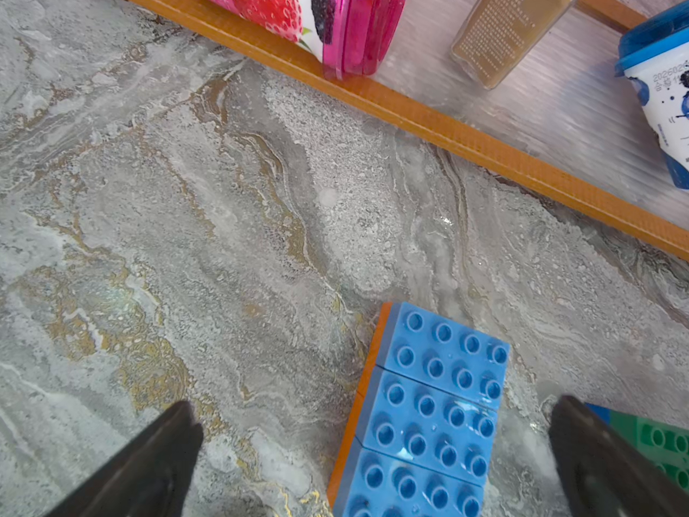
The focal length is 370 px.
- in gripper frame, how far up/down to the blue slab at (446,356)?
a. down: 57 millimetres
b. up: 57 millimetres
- a
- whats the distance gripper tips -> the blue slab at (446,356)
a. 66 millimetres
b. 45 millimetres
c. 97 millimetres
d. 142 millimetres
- c
